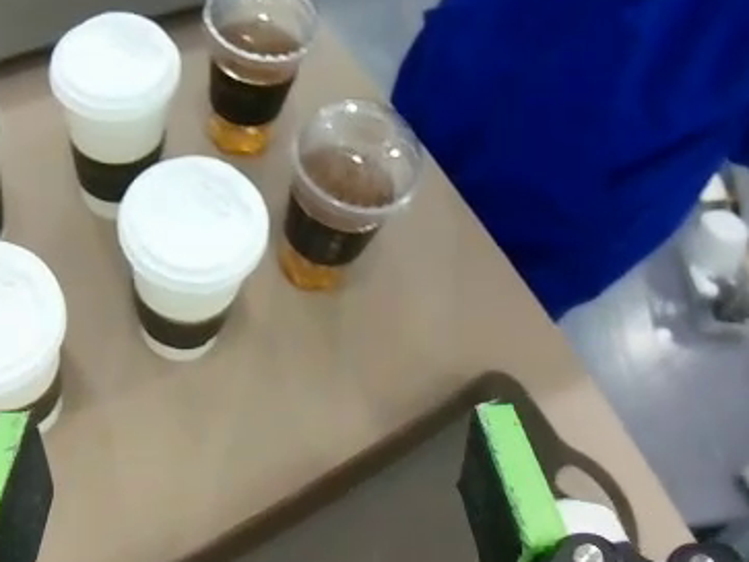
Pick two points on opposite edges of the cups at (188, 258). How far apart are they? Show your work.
Physical span ≈ 7.7 cm
Opposite edges: (128, 258), (261, 258)
Apparent span = 261 − 128 = 133 px
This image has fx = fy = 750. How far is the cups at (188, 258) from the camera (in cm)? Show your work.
Distance from the camera = focal length × physical span / apparent span = 750 × 7.7 / 133 = 43.4 cm
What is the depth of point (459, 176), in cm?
78.0
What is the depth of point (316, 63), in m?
0.760
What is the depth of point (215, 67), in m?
0.589
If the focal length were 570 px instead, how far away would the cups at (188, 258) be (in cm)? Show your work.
Distance from the camera = focal length × physical span / apparent span = 570 × 7.7 / 133 = 33.0 cm
